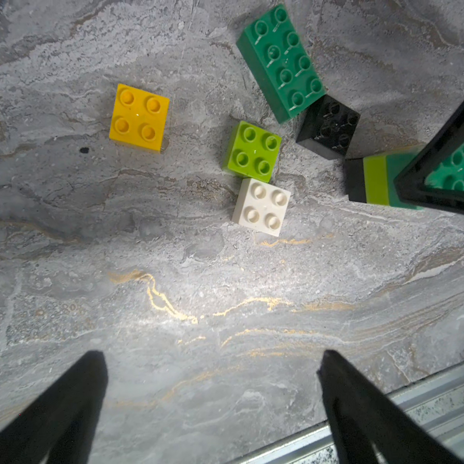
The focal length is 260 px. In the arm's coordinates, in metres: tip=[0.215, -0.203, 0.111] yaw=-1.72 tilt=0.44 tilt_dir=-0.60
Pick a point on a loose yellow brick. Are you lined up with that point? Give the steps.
Loose yellow brick: pixel (139, 117)
Going straight down, the gripper lands at: (186, 282)
Gap right in the image ≈ -0.030 m
Gap up in the image ≈ 0.106 m
Image right, in the arm's axes = (cos(yaw), sin(yaw)) = (cos(-1.72), sin(-1.72)) = (-0.149, -0.989)
Image up, in the arm's axes = (-sin(yaw), cos(yaw)) = (0.989, -0.149)
Move = gap right × image right + gap up × image up = -0.030 × (-0.149, -0.989) + 0.106 × (0.989, -0.149) = (0.109, 0.014) m
Target = tip + move = (0.215, -0.203) + (0.109, 0.014) = (0.324, -0.189) m
Distance to move = √(0.109² + 0.014²) = 0.110 m
Lined up (within 0.02 m)? 0.110 ≥ 0.02, so no
